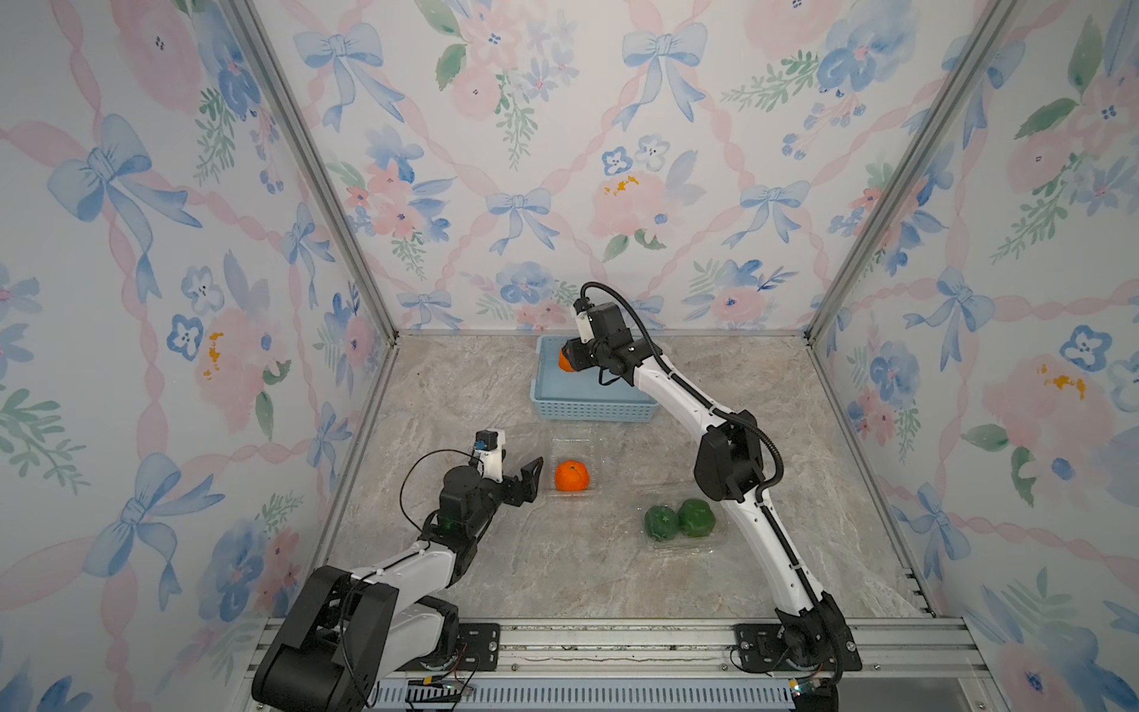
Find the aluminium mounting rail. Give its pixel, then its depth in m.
(878, 673), 0.743 m
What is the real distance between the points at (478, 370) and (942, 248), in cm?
102.1
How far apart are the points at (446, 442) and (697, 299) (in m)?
0.739
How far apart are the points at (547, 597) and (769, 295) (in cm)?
91.5
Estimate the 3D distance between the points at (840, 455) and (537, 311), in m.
0.817
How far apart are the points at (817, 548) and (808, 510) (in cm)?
7.6
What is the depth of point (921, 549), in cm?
88.3
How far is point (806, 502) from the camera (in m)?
0.926
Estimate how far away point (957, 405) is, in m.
0.798
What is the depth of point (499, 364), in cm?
116.9
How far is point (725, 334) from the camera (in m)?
1.247
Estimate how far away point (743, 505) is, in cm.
67.5
